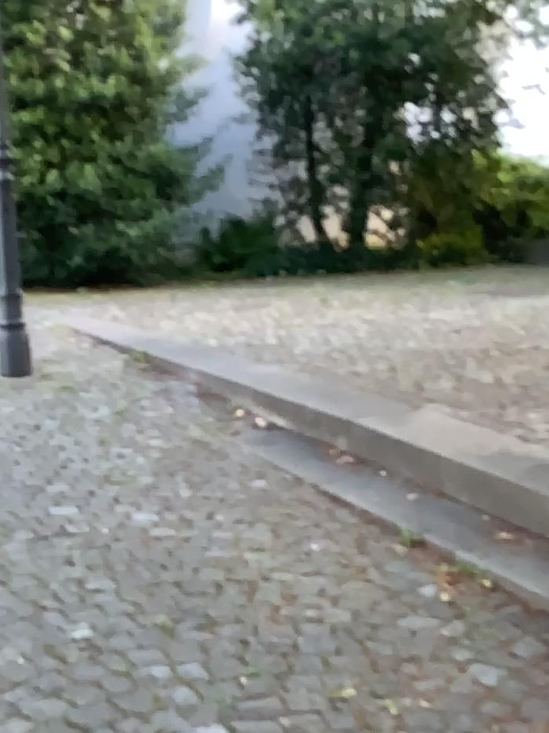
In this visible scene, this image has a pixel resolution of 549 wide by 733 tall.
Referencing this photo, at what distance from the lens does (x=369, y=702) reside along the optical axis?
282 centimetres

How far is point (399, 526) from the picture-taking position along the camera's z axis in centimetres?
421

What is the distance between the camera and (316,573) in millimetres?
3723

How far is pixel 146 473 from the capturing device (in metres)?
4.88

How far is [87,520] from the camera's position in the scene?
4.21 metres

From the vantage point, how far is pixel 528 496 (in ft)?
13.0

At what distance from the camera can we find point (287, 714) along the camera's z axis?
2749 millimetres

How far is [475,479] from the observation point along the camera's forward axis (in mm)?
4228
